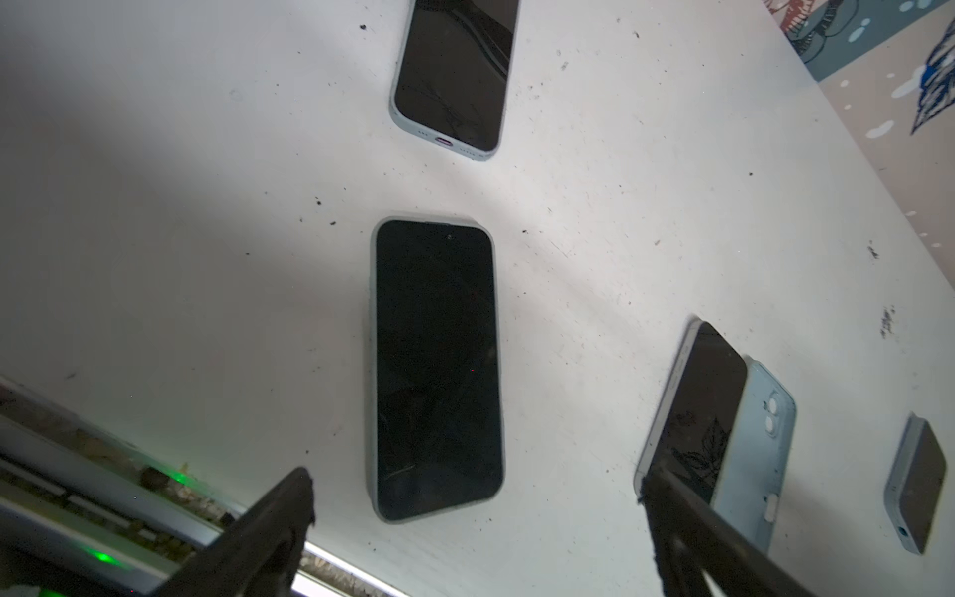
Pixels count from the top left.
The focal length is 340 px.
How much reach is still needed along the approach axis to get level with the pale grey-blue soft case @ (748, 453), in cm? The pale grey-blue soft case @ (748, 453) is 14.0 cm ahead.
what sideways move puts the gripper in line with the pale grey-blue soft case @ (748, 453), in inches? Something like 9.6 in to the right.
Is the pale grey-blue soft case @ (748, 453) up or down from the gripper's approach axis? For pointing at the pale grey-blue soft case @ (748, 453), the required vertical shift in gripper coordinates is down.
